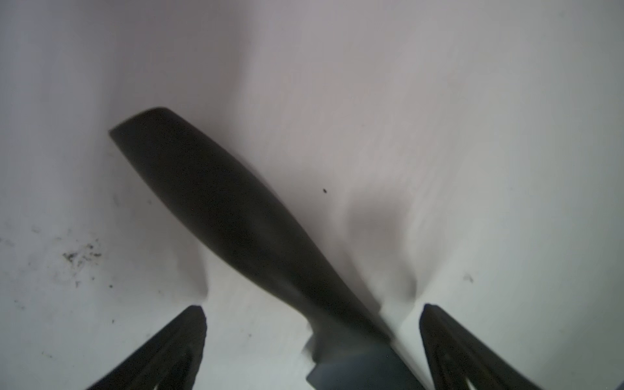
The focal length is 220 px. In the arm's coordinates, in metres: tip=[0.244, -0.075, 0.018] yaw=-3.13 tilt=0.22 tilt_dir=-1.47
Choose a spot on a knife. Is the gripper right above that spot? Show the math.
Knife: pixel (220, 202)
Going straight down, the gripper lands at: (311, 318)
Gap right in the picture ≈ -0.033 m
Gap up in the picture ≈ 0.050 m
Picture right, in the arm's axes = (cos(yaw), sin(yaw)) = (cos(-3.13), sin(-3.13)) = (-1.000, -0.012)
Picture up, in the arm's axes = (-sin(yaw), cos(yaw)) = (0.012, -1.000)
Move = gap right × picture right + gap up × picture up = -0.033 × (-1.000, -0.012) + 0.050 × (0.012, -1.000) = (0.034, -0.050) m
Goal = tip + move = (0.244, -0.075) + (0.034, -0.050) = (0.278, -0.125) m
Distance to move = √(0.034² + (-0.050)²) = 0.060 m
Lined up (within 0.02 m)? 0.060 ≥ 0.02, so no
